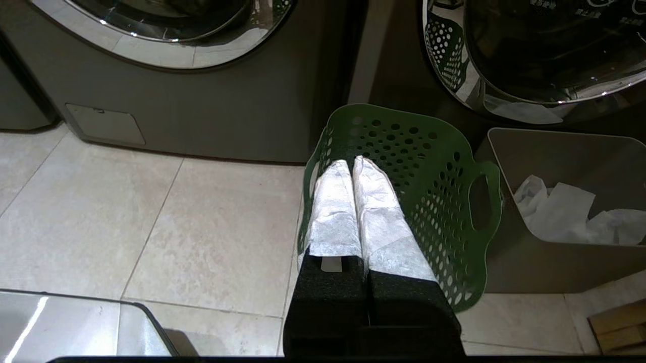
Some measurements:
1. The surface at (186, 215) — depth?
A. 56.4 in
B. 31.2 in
B. 31.2 in
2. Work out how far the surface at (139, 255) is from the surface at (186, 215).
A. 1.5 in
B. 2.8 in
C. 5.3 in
C. 5.3 in
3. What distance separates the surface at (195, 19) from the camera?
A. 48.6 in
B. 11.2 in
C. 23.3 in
C. 23.3 in
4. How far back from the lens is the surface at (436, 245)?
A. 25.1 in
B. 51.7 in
A. 25.1 in
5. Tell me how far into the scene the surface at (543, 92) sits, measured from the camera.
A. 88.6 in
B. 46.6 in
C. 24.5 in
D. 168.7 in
C. 24.5 in
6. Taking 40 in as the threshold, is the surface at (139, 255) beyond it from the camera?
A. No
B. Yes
A. No
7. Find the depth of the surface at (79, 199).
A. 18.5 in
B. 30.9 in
B. 30.9 in
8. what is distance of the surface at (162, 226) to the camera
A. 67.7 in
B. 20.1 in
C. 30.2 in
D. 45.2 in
C. 30.2 in
